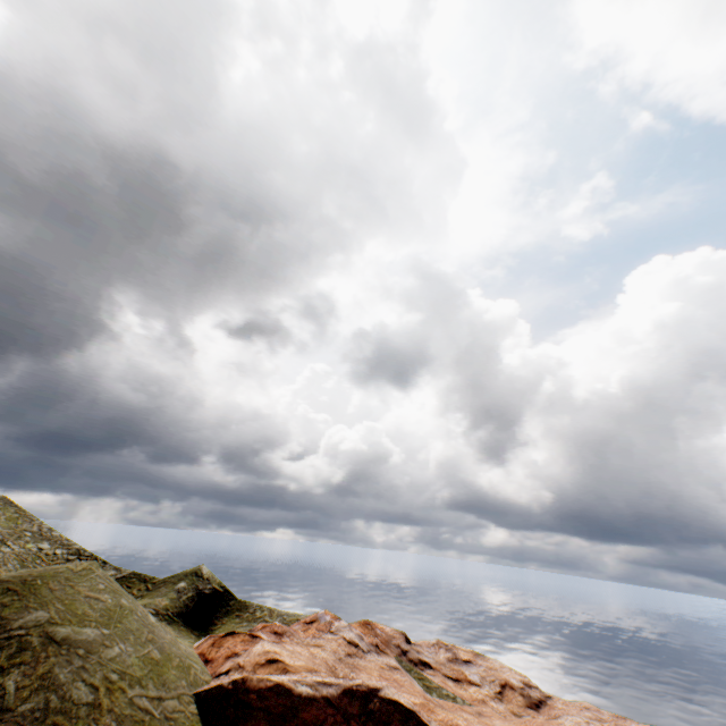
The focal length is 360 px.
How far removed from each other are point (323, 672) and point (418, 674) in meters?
13.7

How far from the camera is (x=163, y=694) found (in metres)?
17.0

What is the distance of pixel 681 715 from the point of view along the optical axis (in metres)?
64.4

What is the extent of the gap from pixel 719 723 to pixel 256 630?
89659 mm

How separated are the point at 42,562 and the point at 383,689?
39803 millimetres

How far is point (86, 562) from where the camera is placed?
830 inches

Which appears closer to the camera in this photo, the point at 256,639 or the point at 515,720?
the point at 256,639

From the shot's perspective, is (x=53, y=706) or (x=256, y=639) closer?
(x=53, y=706)

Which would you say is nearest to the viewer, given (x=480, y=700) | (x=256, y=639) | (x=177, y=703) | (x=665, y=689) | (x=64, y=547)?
(x=177, y=703)

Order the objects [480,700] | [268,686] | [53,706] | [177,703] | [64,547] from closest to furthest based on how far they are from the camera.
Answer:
[53,706] < [177,703] < [268,686] < [480,700] < [64,547]

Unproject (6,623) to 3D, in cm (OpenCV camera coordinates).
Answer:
(-1534, 1119, 1561)

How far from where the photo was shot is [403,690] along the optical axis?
995 inches

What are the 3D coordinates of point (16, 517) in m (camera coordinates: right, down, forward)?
(-41.41, 18.50, 43.38)

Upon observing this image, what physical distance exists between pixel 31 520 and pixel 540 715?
196ft

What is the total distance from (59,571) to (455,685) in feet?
112

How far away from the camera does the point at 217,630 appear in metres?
33.3

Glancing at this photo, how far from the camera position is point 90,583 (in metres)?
19.8

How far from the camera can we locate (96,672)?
15570mm

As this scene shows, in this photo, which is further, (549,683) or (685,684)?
(685,684)

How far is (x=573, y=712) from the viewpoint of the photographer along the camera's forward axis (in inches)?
1359

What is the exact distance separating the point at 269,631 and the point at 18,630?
1540cm

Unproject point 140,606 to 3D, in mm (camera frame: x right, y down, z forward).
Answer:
(-13346, 14569, 21734)

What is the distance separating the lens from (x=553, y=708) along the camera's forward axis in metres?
35.4
